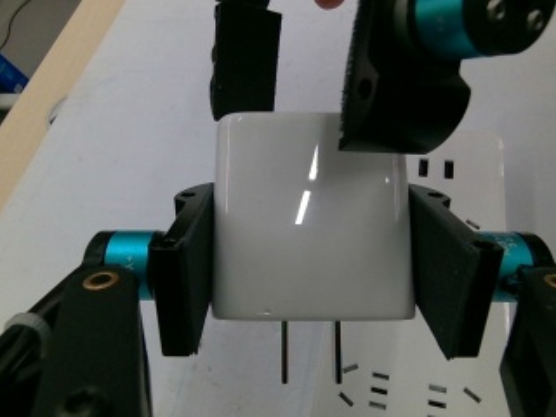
more remote of the surface at (508, 92) and the white charger block at (310, 226) - The surface at (508, 92)
the surface at (339, 51) z distance from camera - 0.320 m
Euclidean the surface at (68, 68)–the white charger block at (310, 226) - 0.424 m
depth order the surface at (438, 280) vs the surface at (49, 32) - farther - The surface at (49, 32)
farther from viewpoint the surface at (292, 63) vs the surface at (424, 125) - The surface at (292, 63)
distance camera to the surface at (68, 68) - 0.407 m
the surface at (508, 92) to the surface at (49, 32) dist - 1.927 m
